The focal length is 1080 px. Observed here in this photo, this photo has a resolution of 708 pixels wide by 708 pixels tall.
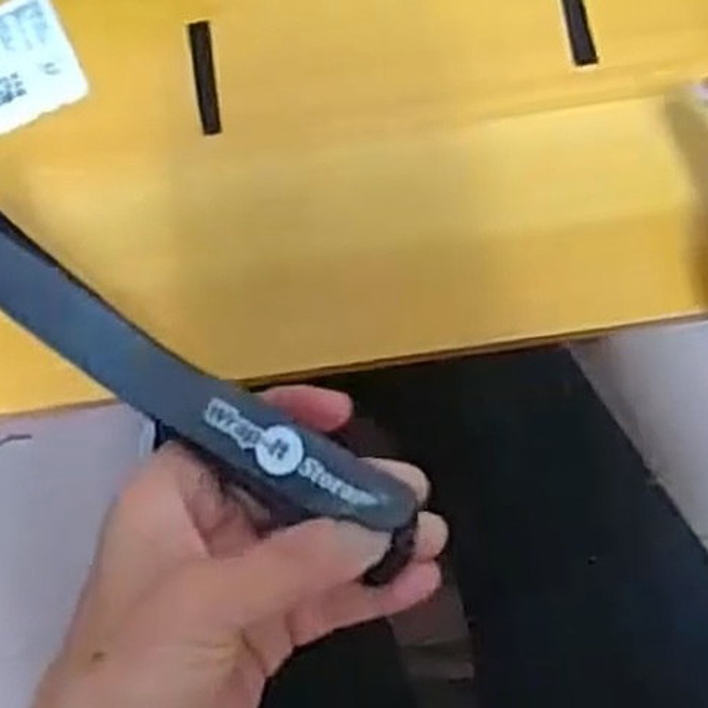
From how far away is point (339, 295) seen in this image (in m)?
0.448

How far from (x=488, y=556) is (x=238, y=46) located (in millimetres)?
275

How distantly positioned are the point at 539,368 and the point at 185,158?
20.3cm

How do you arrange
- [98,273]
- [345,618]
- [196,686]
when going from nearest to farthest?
[196,686] < [345,618] < [98,273]

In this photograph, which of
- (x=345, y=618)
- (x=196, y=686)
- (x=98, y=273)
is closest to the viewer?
(x=196, y=686)

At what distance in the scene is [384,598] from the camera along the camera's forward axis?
1.005 ft

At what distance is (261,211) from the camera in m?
0.450

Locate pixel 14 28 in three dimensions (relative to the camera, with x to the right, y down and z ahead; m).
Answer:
(-0.150, -0.143, 0.465)

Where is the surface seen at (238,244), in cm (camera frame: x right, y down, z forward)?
(-4.8, -4.5, 44.2)

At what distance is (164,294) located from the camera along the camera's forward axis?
16.60 inches

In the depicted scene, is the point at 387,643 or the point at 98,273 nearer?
the point at 98,273

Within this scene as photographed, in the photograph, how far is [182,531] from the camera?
0.299 meters

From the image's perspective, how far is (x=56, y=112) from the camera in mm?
454

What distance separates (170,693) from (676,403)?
0.705 metres

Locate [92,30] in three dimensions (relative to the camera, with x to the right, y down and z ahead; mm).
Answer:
(-115, -142, 462)

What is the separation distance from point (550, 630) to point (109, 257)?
27.4 centimetres

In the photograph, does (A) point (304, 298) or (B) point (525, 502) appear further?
(B) point (525, 502)

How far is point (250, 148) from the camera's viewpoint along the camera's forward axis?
0.455 meters

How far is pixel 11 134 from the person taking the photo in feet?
1.479

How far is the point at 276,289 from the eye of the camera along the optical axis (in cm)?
44.0

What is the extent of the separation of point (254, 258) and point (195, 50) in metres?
0.097

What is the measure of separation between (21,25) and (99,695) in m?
0.313

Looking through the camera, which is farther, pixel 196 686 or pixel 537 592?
pixel 537 592
